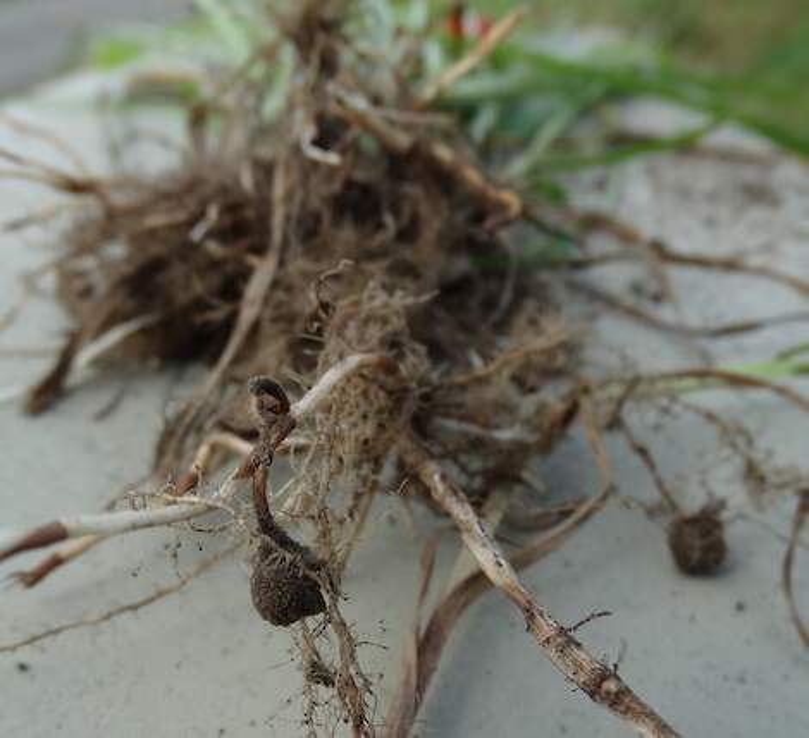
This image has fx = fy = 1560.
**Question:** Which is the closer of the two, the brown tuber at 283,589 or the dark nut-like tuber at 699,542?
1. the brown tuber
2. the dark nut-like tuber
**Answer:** 1.

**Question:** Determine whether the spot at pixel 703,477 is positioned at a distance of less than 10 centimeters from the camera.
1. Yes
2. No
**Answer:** 2.

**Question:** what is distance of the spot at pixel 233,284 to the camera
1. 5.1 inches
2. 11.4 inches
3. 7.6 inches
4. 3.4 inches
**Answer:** 2.

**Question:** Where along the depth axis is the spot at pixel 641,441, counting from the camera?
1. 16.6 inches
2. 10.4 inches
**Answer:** 2.

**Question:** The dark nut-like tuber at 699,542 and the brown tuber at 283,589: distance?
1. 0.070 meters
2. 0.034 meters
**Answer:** 1.

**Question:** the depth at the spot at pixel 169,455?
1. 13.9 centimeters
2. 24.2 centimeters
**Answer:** 2.

